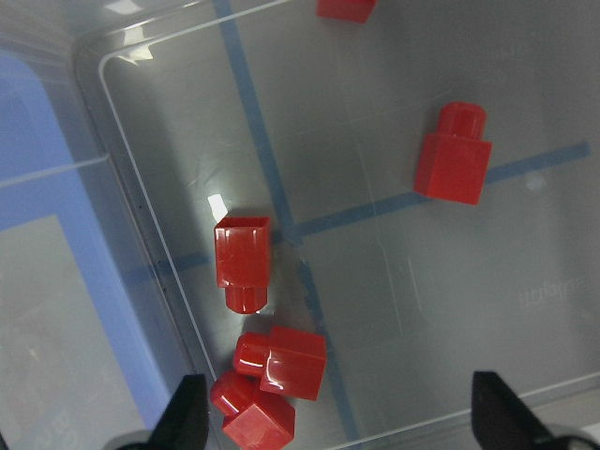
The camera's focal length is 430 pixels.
Input: Does the ray from the fingers go within 1 in of the blocks?
Output: No.
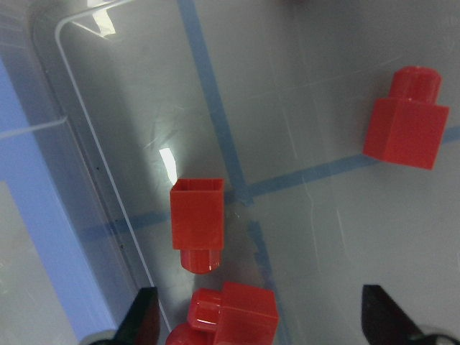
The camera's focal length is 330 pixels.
Input: Does the ray from the fingers go within 0.85 in of the red block?
Output: No.
